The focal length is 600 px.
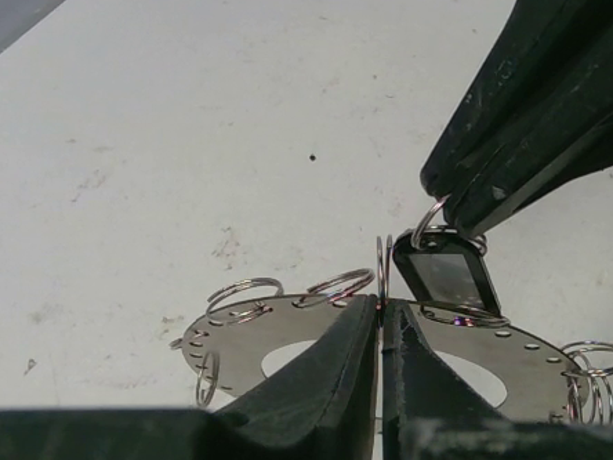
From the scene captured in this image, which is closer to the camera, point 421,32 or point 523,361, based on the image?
point 523,361

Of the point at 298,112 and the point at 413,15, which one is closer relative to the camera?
the point at 298,112

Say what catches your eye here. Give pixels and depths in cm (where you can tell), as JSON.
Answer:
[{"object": "key", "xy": [445, 275], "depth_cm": 14.7}, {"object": "keyring", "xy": [249, 347]}]

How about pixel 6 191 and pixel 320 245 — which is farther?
pixel 6 191

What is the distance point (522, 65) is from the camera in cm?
10.5

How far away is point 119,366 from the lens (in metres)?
0.421

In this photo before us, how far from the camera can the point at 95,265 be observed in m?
0.474

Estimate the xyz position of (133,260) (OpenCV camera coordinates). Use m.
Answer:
(-0.126, 0.023, 0.470)

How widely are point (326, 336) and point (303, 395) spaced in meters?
0.029

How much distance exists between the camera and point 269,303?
166 millimetres

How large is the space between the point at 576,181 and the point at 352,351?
1.256 ft

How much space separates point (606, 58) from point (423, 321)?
83mm

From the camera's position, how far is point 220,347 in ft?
0.610

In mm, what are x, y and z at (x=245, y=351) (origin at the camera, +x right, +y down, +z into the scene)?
(-18, 36, 183)

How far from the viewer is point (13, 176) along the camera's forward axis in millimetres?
546

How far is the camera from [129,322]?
0.440 meters

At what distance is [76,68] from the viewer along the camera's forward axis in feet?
2.020

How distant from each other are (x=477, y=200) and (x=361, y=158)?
36.9 centimetres
